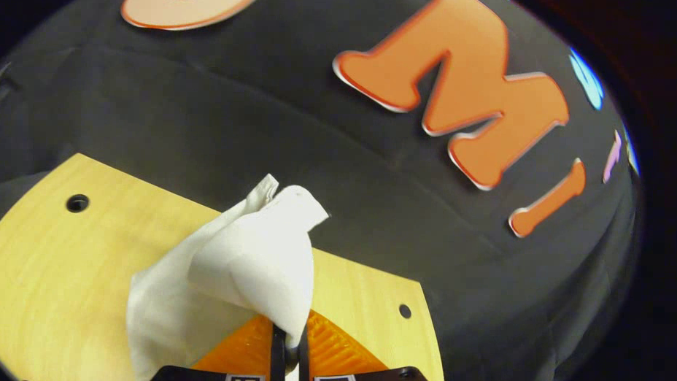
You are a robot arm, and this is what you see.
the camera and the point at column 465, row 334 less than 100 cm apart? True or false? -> True
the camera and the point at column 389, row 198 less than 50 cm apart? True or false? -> True
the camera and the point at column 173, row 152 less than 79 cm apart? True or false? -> True
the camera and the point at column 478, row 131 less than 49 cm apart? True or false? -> True
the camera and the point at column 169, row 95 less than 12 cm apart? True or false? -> False
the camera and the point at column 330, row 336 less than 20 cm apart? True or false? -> True
